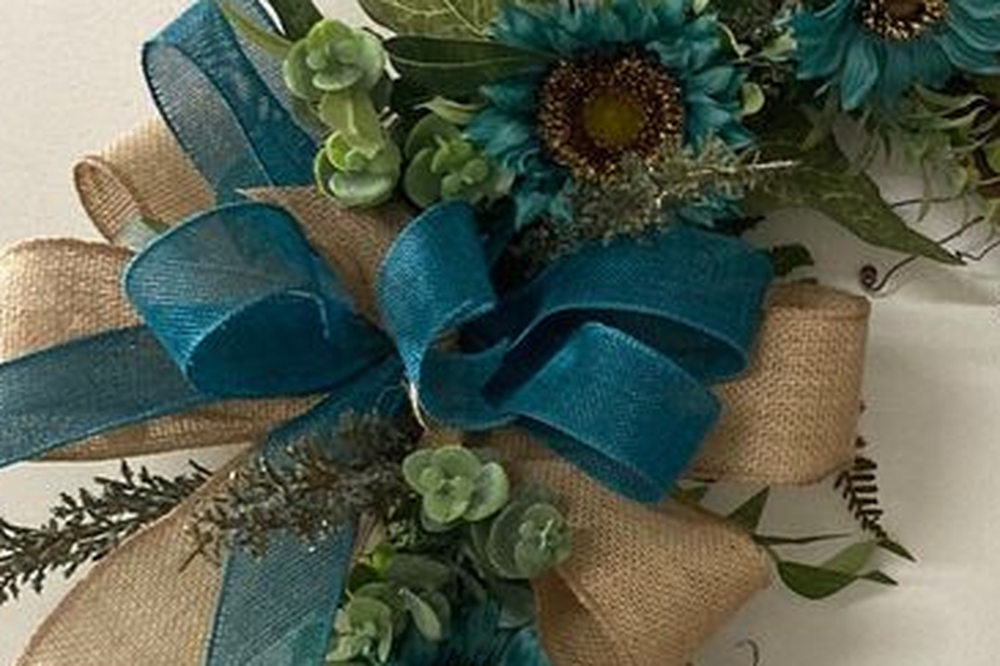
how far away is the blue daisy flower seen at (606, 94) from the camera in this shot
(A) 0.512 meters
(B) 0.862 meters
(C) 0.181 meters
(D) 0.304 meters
B

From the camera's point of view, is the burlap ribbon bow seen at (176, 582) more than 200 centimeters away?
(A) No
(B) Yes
A

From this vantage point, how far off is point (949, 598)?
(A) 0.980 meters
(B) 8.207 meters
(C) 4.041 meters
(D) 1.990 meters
A

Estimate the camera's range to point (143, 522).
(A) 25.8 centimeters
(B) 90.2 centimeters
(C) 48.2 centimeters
B

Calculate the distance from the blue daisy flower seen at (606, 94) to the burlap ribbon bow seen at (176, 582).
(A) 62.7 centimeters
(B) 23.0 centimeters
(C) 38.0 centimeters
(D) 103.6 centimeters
B

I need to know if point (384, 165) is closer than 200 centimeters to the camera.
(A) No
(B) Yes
B

